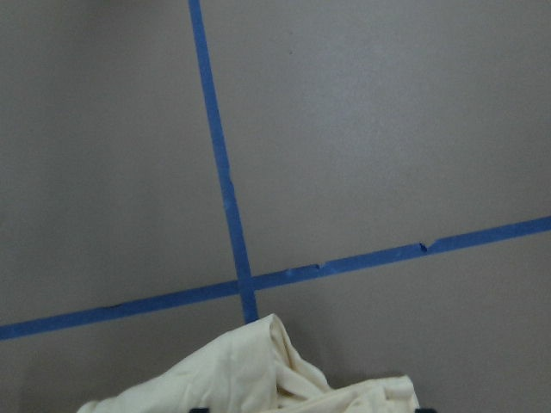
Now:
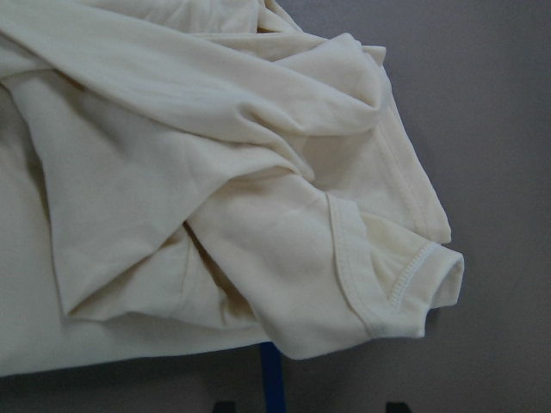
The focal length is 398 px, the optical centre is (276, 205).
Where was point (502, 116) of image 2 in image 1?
out of view
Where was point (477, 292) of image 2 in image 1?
out of view
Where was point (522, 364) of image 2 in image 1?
out of view
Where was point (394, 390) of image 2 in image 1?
out of view
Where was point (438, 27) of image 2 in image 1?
[472, 325]
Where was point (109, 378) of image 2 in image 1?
out of view
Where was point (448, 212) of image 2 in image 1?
out of view
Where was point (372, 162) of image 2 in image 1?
out of view
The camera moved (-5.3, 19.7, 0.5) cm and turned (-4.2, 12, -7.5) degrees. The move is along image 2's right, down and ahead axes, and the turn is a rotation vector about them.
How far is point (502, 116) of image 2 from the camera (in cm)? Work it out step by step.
Match in image 1: out of view, so can't triangulate
Estimated depth ≈ 27.3 cm
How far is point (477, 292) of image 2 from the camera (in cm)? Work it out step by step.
Match in image 1: out of view, so can't triangulate
Estimated depth ≈ 23.8 cm
